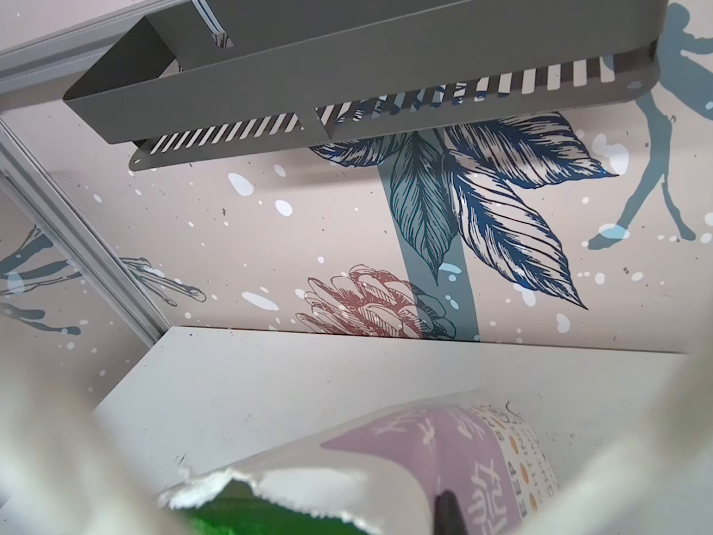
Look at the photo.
- What's the z-distance of the point at (555,427) from the camera?
- 386 mm
- Let me know whether the point at (498,150) is farther from the camera than 900 mm. Yes or no?
- no
- How far back from the lens is the point at (182,59)?
- 417 mm
- what is distance of the point at (441,510) to the camera
- 74 mm
- What is the depth value of the point at (512,376)?
- 453 mm
- At what distance from the camera does the point at (154,189) appear?
- 632 mm
- Tell me how far into the scene the point at (478,235) sits, measured from the camera.
- 449 mm
